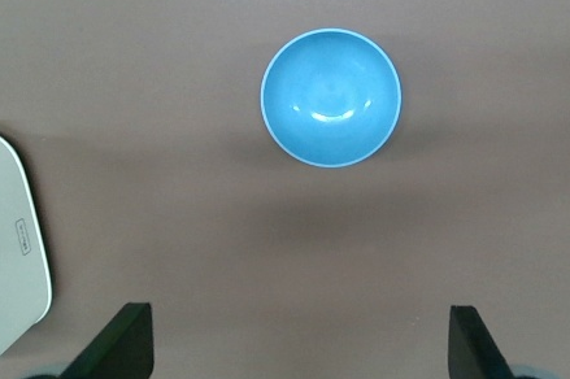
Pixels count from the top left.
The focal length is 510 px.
Operator question: how far should I jog the arm left/right and up/down to center on the blue bowl at (x=329, y=85)? I need it in mm. Count right and up as positive.
Answer: (3, 73)
How far forward, along the gripper's axis, is the blue bowl at (x=329, y=85) from the tips of the jaws? I need it in mm.
Answer: 362
